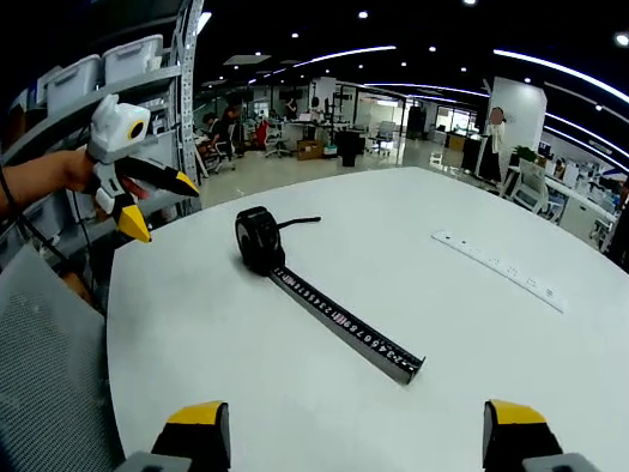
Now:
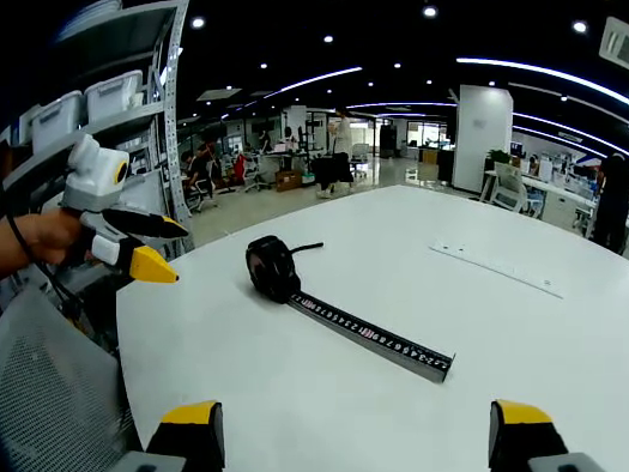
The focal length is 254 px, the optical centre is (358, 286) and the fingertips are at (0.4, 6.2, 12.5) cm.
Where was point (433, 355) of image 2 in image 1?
[402, 353]
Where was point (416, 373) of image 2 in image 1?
[382, 370]
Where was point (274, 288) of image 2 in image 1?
[257, 260]
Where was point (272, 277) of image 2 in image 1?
[256, 249]
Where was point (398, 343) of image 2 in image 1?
[369, 334]
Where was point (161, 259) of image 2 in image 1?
[140, 220]
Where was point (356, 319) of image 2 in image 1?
[331, 302]
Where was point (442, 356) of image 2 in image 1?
[411, 357]
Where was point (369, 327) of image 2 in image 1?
[342, 313]
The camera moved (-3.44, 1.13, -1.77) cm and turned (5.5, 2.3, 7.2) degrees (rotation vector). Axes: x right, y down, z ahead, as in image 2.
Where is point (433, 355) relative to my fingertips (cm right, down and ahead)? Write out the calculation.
Match in image 1: (402, 353)
Lens distortion: too large to triangulate
Estimated depth ≈ 25.2 cm
Right of the camera ≈ 7.9 cm
Down from the camera ≈ 7.2 cm
Offset = (right, down, depth) - fingertips = (7.9, 7.2, 25.2) - (0.4, 6.2, 12.5) = (7.5, 1.0, 12.7) cm
Between the fingers? no
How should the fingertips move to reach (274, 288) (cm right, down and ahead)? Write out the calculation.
Match in image 1: (257, 260)
Lens distortion: too large to triangulate
Estimated depth ≈ 34.0 cm
Right of the camera ≈ -11.6 cm
Down from the camera ≈ 0.2 cm
Offset = (right, down, depth) - fingertips = (-11.6, 0.2, 34.0) - (0.4, 6.2, 12.5) = (-12.0, -6.0, 21.5) cm
Between the fingers? no
